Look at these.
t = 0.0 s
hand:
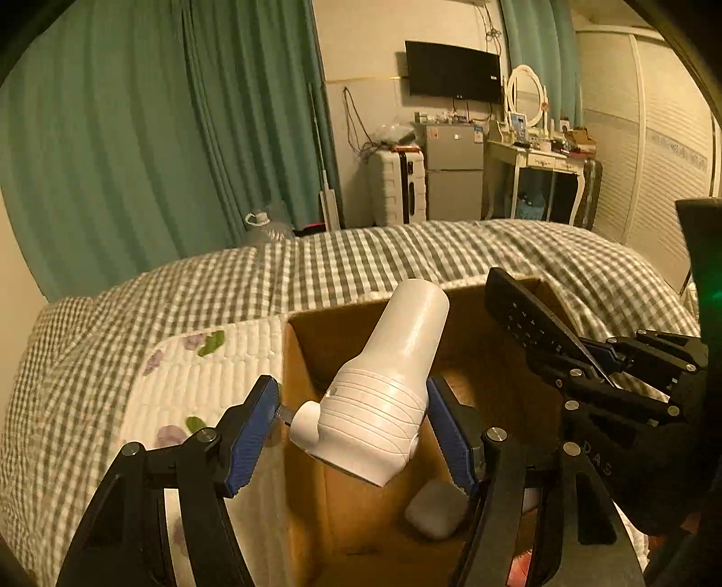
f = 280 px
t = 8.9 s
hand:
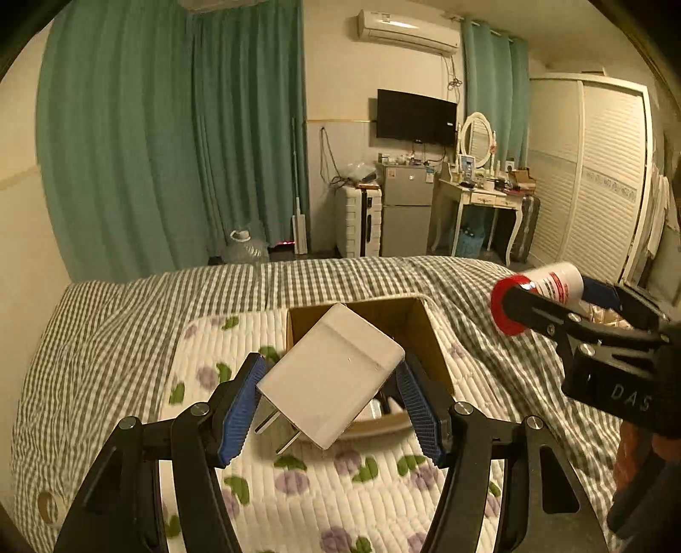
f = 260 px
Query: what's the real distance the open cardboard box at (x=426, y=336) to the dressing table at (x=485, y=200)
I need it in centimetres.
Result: 193.9 cm
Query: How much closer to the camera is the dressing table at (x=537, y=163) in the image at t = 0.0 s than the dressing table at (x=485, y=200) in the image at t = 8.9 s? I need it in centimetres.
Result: 41.2 cm
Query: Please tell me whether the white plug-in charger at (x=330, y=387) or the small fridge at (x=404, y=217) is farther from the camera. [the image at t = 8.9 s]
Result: The small fridge
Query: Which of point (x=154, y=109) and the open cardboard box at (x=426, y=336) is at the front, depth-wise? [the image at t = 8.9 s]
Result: The open cardboard box at (x=426, y=336)
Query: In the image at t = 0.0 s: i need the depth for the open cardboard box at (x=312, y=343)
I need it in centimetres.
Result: 21.9 cm
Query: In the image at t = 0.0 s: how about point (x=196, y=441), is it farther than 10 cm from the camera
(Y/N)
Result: N
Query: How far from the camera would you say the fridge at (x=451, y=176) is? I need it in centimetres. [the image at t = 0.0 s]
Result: 152.7 cm
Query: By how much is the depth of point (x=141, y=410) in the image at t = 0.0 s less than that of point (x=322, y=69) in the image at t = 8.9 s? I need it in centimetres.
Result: 133.5 cm
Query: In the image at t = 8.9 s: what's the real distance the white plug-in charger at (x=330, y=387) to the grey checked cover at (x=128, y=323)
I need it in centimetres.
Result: 58.3 cm
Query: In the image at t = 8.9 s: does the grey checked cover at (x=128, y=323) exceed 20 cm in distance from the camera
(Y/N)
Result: Y
